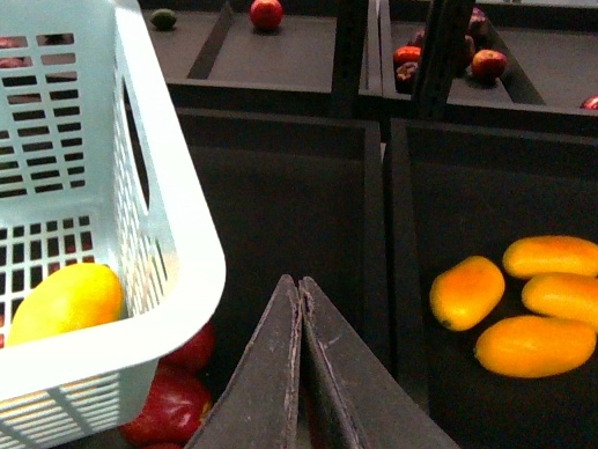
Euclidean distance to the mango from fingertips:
24 cm
